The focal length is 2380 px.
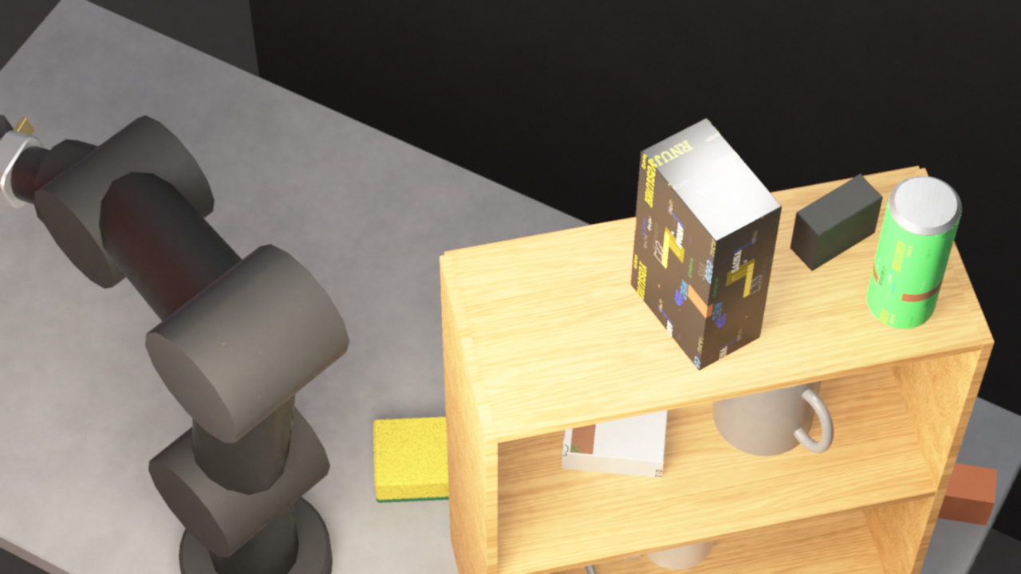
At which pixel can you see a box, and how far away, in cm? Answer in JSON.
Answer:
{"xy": [836, 222], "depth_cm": 182.1}

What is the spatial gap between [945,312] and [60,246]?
0.804 m

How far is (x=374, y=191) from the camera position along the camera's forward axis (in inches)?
97.84

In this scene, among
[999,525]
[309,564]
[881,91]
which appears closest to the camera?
[309,564]

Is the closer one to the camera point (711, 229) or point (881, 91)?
point (711, 229)

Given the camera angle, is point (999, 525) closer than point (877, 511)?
No

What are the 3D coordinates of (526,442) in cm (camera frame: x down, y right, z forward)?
(13.4, 1.3, 203.9)

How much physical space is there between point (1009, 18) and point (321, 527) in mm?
867

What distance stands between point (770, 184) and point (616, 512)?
91.8cm

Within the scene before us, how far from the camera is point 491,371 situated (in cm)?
180.4

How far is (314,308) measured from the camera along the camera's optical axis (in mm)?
1825

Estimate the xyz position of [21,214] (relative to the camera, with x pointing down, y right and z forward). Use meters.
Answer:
(-0.076, -0.508, 2.468)

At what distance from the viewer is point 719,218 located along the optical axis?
167.2 cm

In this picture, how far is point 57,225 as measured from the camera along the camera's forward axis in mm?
2108

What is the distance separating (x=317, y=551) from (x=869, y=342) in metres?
0.633

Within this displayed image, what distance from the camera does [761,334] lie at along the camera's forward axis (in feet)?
5.984

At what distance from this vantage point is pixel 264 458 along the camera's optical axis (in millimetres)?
1972

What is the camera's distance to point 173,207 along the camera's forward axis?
6.572ft
